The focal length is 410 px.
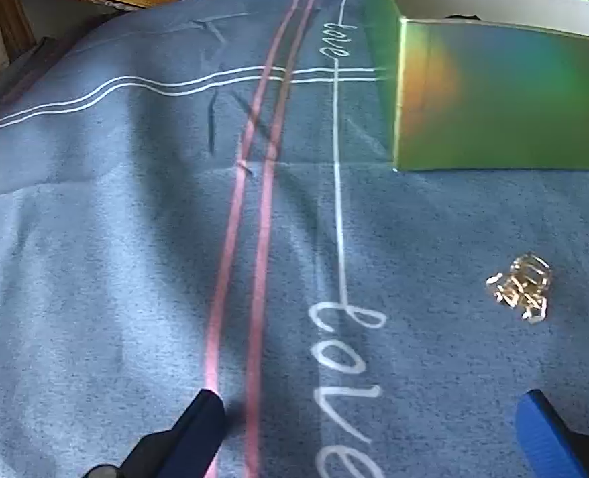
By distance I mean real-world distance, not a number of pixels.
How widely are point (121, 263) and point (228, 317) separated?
0.060 metres

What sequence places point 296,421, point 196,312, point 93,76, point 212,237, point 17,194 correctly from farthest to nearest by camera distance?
point 93,76, point 17,194, point 212,237, point 196,312, point 296,421

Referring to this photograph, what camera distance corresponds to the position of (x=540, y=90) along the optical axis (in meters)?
0.135

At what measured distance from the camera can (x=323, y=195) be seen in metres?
0.177

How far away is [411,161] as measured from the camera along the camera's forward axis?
0.565 ft

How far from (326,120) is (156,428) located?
0.166m

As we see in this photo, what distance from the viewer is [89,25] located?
16.89 inches

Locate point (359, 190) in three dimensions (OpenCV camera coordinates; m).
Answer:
(0.028, -0.021, 0.175)

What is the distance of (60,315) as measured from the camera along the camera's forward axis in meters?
0.158

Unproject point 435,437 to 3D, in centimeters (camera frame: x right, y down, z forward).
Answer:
(4.0, 5.9, 10.6)

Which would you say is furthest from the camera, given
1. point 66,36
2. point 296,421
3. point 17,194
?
point 66,36

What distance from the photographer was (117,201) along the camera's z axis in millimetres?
192

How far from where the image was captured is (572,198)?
0.512ft

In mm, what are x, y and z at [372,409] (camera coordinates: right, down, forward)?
(23, 51, 116)

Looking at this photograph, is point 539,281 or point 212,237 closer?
point 539,281

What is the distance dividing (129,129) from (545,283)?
0.228 metres

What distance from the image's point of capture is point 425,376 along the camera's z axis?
12.0 centimetres

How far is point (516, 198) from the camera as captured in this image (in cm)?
16.0

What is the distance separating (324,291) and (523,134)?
0.109m

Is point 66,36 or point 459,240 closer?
point 459,240

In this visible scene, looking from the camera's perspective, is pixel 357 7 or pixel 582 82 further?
pixel 357 7

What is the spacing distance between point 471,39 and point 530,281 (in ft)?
0.287

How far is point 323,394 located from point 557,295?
0.093 metres
